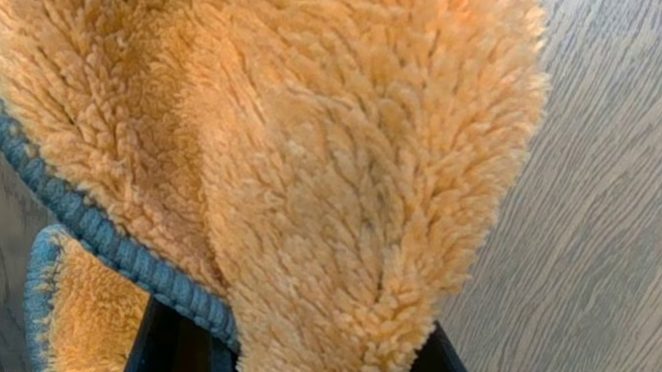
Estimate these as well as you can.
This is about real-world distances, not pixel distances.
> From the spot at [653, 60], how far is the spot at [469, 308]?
0.211 m.
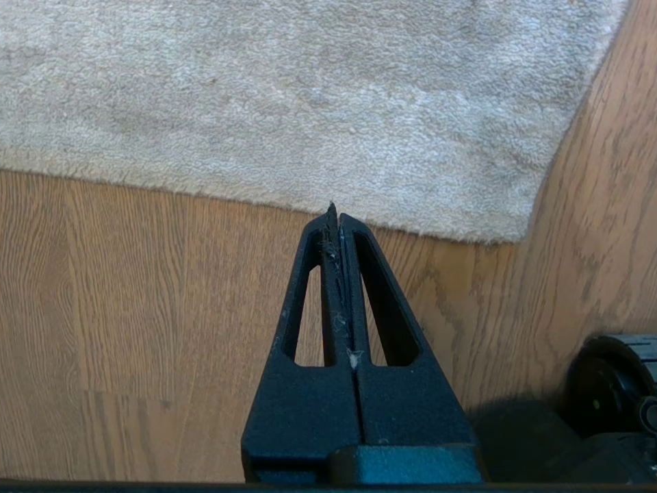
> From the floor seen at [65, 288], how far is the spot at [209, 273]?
0.173 m.
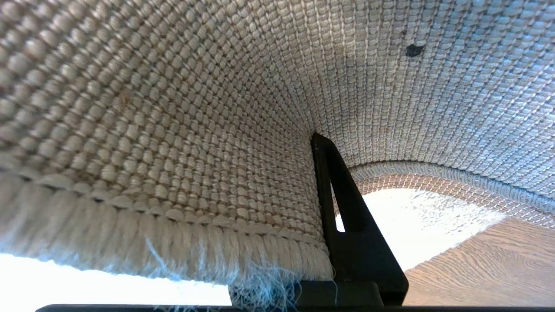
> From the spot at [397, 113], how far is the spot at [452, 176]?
0.072 m.
